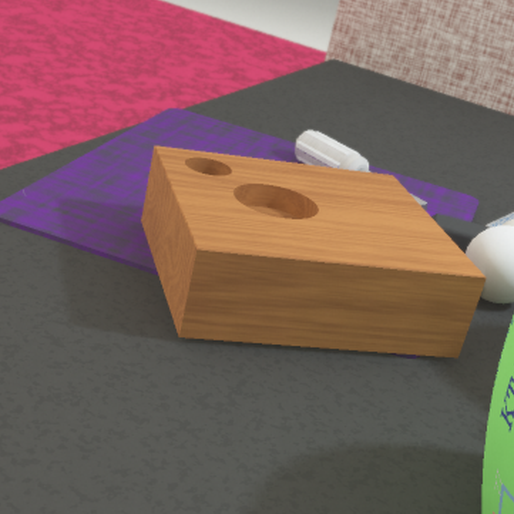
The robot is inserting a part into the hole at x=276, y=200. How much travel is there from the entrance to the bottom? 12 millimeters
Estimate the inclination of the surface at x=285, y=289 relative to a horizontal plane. 90°
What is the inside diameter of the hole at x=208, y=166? 23 millimeters
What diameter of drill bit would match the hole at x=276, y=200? 40 millimeters
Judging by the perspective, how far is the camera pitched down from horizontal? 23°
